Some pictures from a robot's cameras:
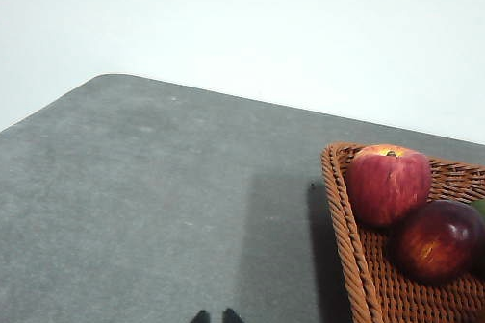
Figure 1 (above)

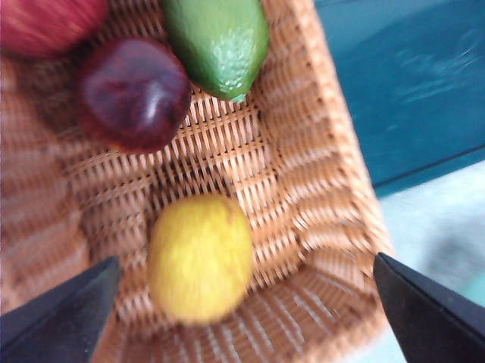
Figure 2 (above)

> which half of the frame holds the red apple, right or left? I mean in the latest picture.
Left.
